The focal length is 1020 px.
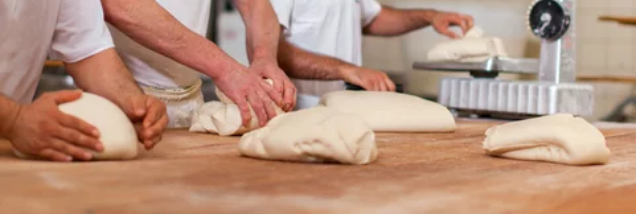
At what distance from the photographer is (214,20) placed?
21.5 feet

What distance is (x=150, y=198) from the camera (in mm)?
1159

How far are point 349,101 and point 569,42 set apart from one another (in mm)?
727

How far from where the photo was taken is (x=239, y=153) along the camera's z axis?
5.67 feet

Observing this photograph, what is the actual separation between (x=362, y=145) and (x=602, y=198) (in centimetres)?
43

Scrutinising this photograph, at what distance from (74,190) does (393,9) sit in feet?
8.86

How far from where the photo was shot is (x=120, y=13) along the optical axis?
2.18 m

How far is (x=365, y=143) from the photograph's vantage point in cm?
161

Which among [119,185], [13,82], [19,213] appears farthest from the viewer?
[13,82]

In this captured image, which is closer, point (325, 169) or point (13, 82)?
point (325, 169)

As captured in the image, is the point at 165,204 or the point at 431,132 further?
the point at 431,132

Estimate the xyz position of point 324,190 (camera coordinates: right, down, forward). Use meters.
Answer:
(0.01, 0.11, 1.28)

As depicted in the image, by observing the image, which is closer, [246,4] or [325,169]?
[325,169]

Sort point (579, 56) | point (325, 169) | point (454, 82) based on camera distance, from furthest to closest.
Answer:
point (579, 56), point (454, 82), point (325, 169)

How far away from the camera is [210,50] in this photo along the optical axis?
7.17 feet

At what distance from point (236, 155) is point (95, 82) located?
0.44m

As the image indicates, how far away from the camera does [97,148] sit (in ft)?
4.98

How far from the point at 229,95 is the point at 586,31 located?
4133 millimetres

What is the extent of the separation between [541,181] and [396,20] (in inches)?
93.1

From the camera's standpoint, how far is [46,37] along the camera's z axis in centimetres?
201

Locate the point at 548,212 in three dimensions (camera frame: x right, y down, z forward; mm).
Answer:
(263, 120, 1167)

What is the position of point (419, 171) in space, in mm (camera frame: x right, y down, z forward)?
(153, 96, 1535)

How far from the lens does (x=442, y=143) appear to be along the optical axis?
208 cm
